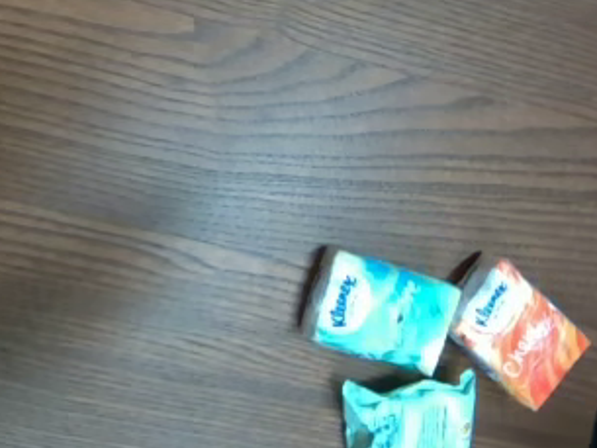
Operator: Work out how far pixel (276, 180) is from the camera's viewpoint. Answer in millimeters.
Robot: 366 millimeters
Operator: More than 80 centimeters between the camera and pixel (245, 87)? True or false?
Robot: False
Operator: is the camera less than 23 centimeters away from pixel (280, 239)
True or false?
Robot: False
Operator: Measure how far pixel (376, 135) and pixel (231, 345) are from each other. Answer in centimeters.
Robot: 14.7 centimeters
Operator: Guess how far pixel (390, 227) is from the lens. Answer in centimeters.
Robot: 38.8 centimeters
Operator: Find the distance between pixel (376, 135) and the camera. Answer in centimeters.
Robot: 38.2 centimeters
